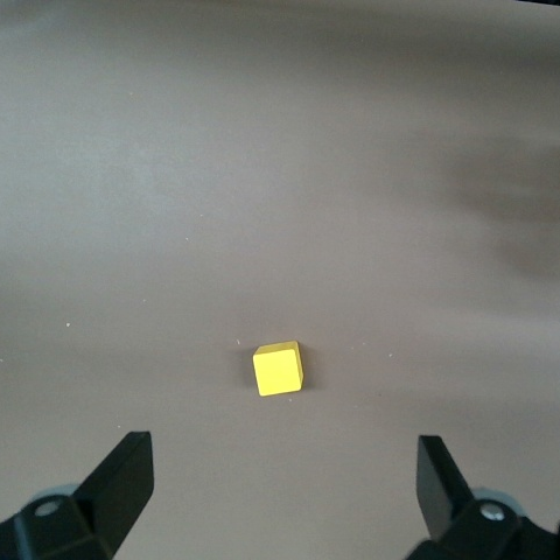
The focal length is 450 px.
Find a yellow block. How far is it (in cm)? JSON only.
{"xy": [278, 368], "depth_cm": 51.6}
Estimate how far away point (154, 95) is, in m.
0.545
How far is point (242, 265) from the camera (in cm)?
55.9
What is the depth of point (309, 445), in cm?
57.5
